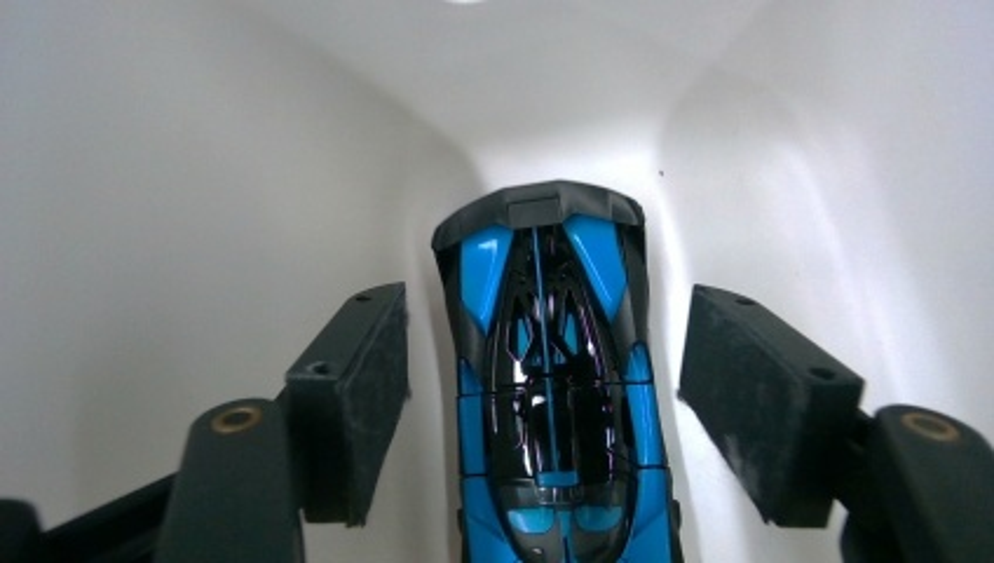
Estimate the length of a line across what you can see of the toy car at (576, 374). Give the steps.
Physical size ≈ 5.9 cm
Edges: (458, 387), (649, 367)
Size in pixels = sqrt((649 - 458)^2 + (387 - 367)^2) = 192 px
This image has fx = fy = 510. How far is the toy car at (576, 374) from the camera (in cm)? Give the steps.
Distance from the camera = focal length * physical size / size in pixels = 510 * 5.9 / 192 = 15.7 cm
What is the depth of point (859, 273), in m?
0.178
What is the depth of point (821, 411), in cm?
6.8
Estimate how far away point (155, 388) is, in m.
0.219
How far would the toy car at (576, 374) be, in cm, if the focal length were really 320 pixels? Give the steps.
Distance from the camera = focal length * physical size / size in pixels = 320 * 5.9 / 192 = 9.8 cm
